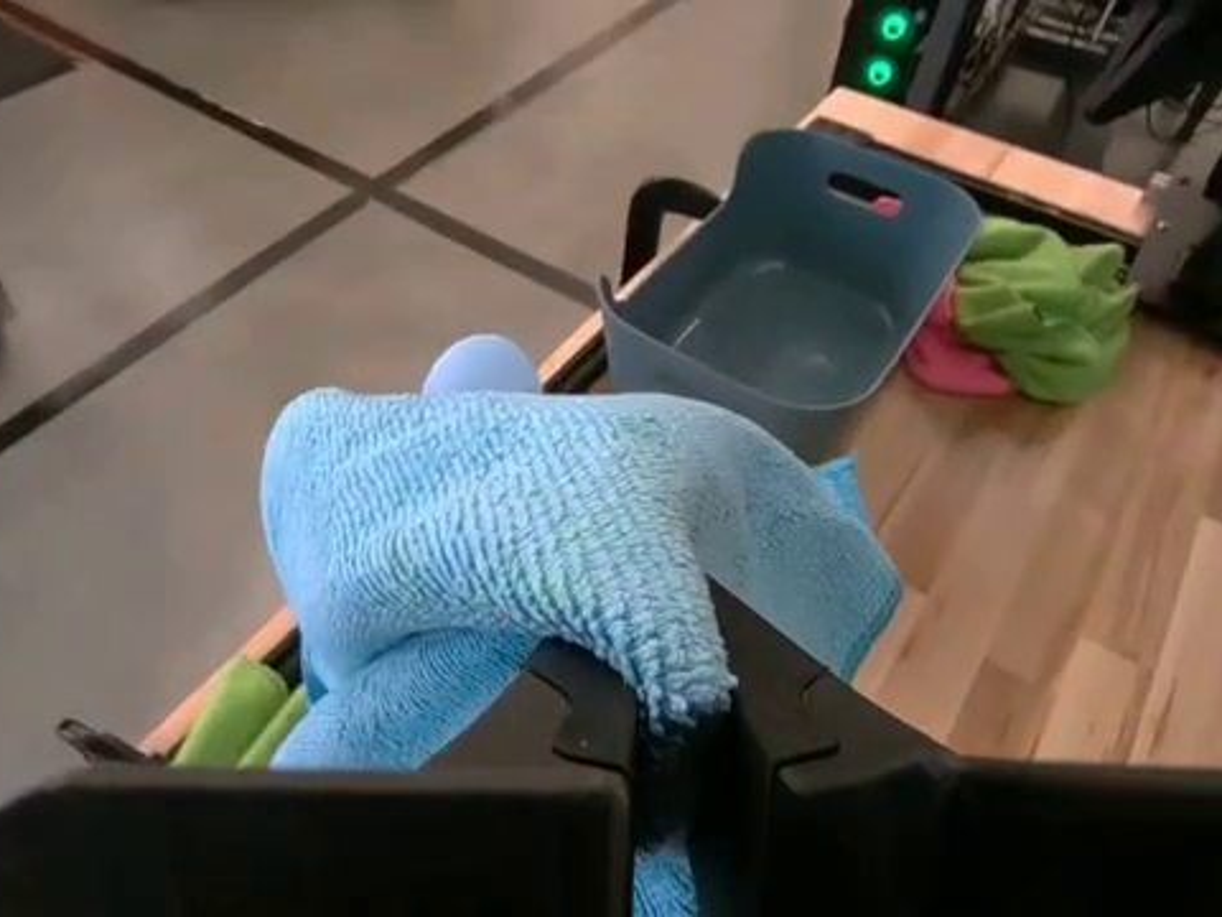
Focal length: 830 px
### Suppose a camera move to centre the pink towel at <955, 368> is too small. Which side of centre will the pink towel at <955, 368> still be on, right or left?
Right

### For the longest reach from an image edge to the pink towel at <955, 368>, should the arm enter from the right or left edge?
Left

